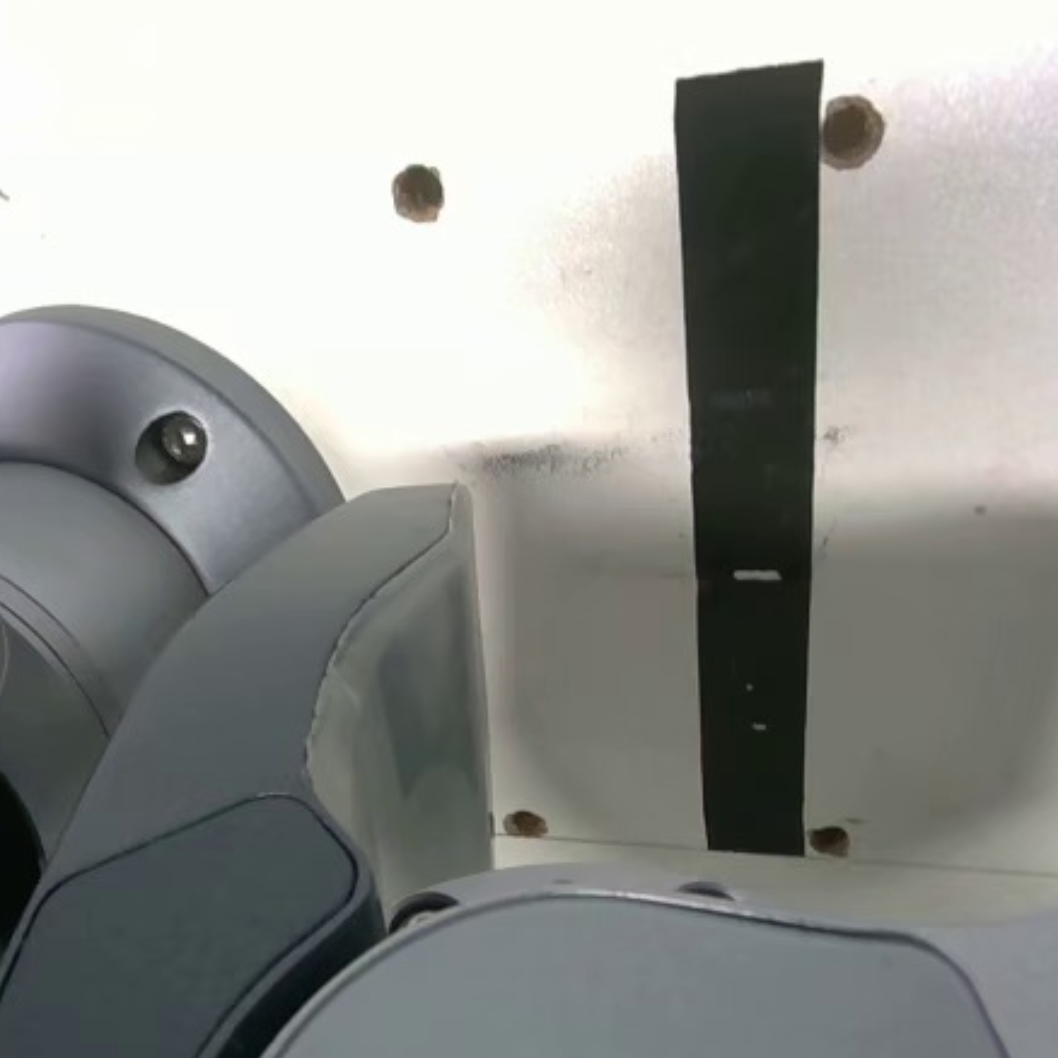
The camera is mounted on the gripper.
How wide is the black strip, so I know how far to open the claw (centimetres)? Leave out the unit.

2.0

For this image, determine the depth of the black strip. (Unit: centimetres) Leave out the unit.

15.9

